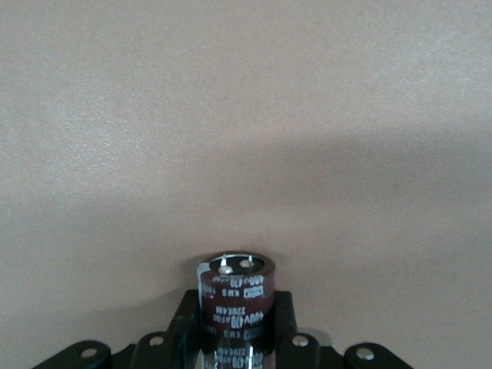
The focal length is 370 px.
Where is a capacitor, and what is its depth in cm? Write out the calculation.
Pixel: (234, 279)
Endpoints: (202, 321), (272, 321)
Size in pixels = 272 - 202 = 70 px
True size ≈ 2.6 cm
Depth = focal length · true size / size in pixels = 370 · 2.6 / 70 = 13.7 cm
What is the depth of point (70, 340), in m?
0.166
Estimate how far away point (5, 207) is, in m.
0.159
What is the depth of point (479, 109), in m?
0.159
